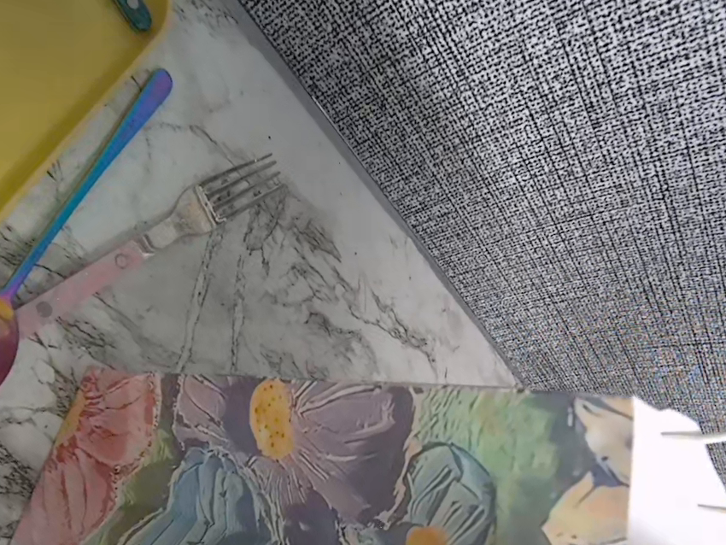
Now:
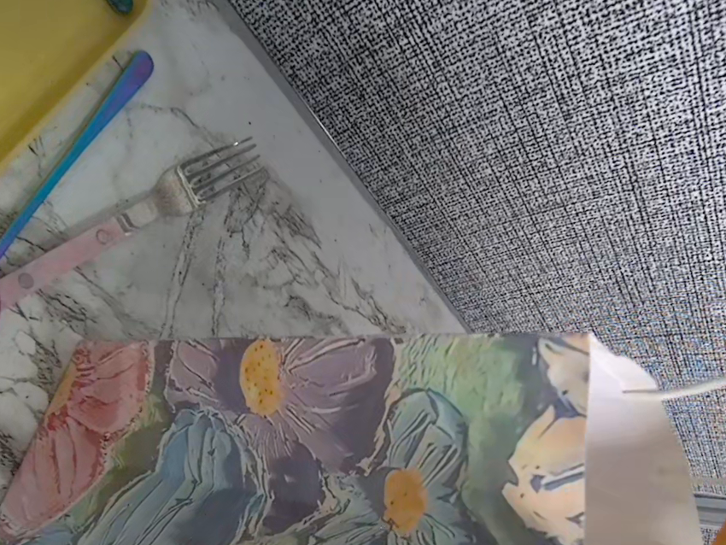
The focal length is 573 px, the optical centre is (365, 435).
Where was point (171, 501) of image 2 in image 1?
[182, 544]
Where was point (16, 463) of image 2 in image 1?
[30, 495]
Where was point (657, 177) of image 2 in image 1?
[689, 186]
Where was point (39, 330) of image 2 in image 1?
[58, 357]
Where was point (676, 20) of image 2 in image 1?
[714, 26]
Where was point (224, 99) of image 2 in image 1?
[243, 114]
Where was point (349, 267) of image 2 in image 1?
[370, 281]
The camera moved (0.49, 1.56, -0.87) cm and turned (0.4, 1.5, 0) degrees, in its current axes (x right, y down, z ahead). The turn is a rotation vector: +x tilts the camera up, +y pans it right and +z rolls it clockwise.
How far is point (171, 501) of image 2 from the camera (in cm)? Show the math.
Same point in image 1: (182, 544)
Lens distortion: small
Corrected for the turn = (182, 544) rotated by (-0.4, -1.5, 0) degrees = (165, 549)
Disparity in y = 549 - 501 = 48 px
Pixels from centre = 549 - 435 = 114 px
Depth = (focal length · move down - pixels from centre · move ahead) / disparity = (573 · 1.56 - 114 · (-0.87)) / 48 = (893.88 - (-99.18)) / 48 = 993.06 / 48 = 20.7 cm
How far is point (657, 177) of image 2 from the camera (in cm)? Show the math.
Same point in image 1: (689, 186)
Lens distortion: small, but non-square pixels can throw off triangulation
Depth ≈ 43.4 cm
